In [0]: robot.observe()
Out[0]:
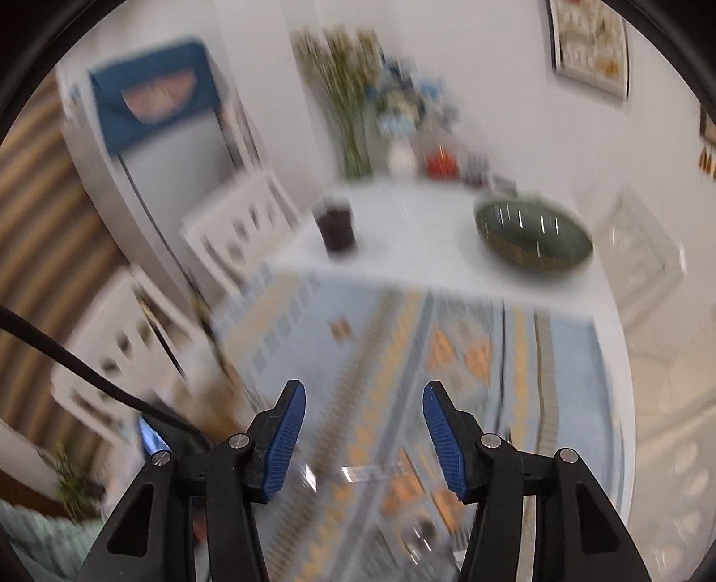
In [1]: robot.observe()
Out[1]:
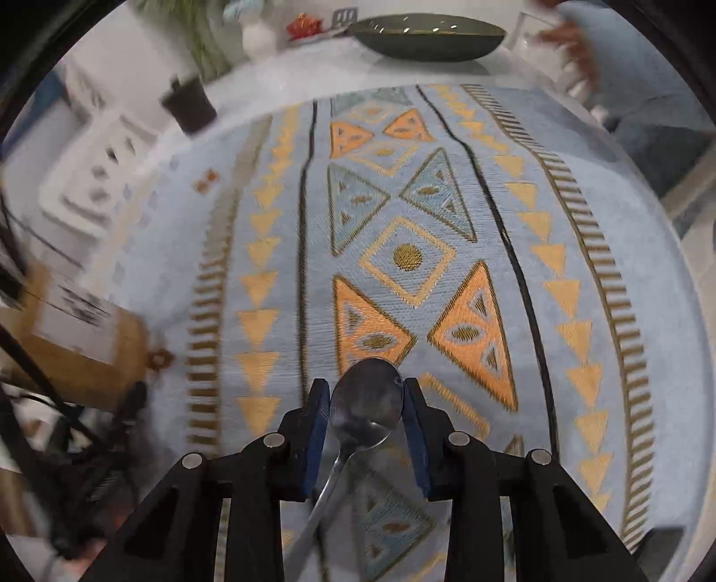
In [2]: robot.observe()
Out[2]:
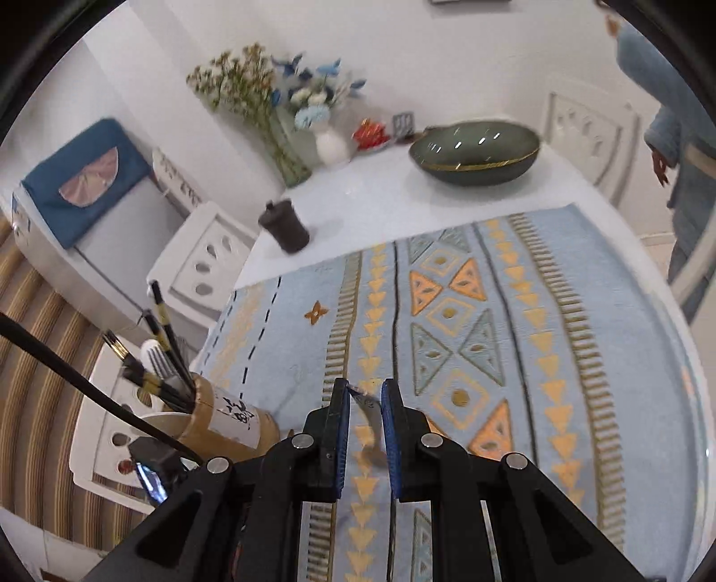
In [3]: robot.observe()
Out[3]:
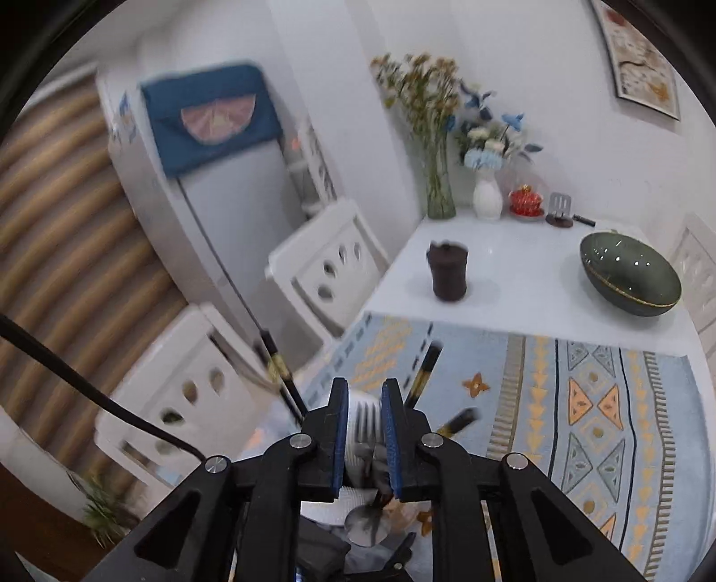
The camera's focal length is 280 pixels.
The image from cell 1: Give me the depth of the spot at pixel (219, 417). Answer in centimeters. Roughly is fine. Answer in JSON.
{"result_cm": 15}
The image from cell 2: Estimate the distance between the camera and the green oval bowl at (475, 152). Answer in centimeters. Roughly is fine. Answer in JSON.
{"result_cm": 45}
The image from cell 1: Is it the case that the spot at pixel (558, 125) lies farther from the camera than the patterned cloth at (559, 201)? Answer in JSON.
{"result": true}
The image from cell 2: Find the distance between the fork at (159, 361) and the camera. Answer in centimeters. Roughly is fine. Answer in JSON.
{"result_cm": 21}
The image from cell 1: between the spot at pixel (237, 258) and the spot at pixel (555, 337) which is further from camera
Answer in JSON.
{"result": "spot at pixel (237, 258)"}
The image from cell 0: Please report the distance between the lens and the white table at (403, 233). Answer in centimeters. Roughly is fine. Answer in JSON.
{"result_cm": 59}
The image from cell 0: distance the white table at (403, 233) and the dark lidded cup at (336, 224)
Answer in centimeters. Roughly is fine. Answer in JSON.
{"result_cm": 17}
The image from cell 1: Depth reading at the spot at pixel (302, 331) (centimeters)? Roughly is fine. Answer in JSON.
{"result_cm": 15}
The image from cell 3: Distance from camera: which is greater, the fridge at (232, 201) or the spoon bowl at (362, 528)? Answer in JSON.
{"result": "fridge"}
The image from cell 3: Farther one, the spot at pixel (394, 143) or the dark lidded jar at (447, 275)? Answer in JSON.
{"result": "spot at pixel (394, 143)"}
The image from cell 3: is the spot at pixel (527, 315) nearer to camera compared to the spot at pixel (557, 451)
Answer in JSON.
{"result": false}
